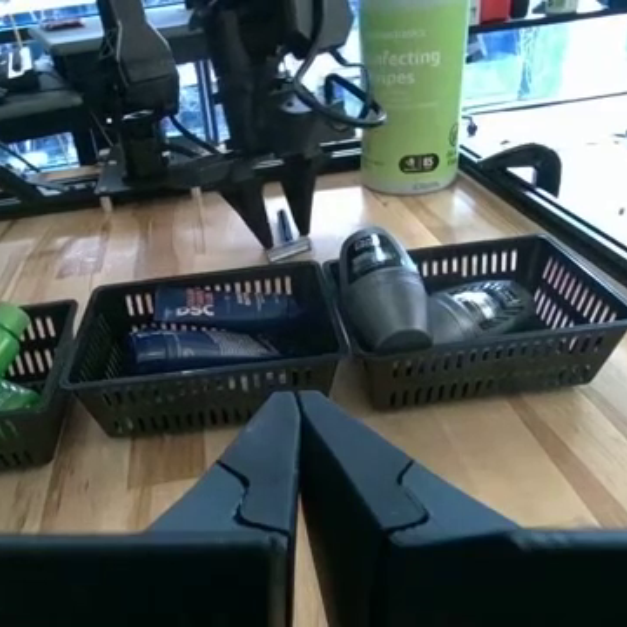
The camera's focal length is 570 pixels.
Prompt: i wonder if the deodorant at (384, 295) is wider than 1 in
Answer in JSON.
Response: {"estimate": true}

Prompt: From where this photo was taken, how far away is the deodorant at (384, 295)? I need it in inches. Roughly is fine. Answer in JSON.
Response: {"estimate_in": 12}

